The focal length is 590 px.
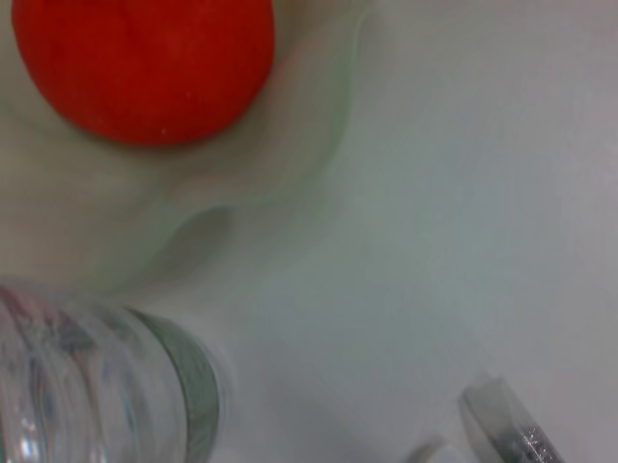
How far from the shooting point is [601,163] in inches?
8.77

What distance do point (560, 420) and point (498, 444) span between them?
2.3 cm

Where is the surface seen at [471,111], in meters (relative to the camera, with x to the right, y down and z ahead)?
(0.065, -0.047, 0.227)

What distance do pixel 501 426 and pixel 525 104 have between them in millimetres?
120

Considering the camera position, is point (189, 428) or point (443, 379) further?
point (443, 379)

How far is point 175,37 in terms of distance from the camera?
18.1cm

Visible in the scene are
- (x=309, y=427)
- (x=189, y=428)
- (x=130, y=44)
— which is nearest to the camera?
(x=189, y=428)

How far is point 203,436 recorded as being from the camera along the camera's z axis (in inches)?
5.88

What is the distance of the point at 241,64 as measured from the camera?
197 millimetres

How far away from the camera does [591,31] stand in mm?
235

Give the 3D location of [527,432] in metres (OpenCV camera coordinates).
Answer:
(0.076, 0.068, 0.202)

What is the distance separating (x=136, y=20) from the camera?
176mm

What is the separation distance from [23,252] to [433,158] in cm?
15.5

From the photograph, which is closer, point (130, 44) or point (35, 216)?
point (130, 44)

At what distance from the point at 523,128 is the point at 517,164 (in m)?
0.01

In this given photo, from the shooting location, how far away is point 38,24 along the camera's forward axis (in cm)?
18.0

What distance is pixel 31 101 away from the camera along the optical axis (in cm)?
22.7

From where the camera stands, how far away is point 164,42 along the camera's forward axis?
18.1 centimetres

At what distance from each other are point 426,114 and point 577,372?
0.354 ft

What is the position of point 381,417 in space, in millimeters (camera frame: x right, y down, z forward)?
(27, 63, 203)

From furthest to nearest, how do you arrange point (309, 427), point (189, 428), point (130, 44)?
point (309, 427) > point (130, 44) > point (189, 428)

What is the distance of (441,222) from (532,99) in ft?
0.20

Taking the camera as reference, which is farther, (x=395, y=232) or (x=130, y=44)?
(x=395, y=232)
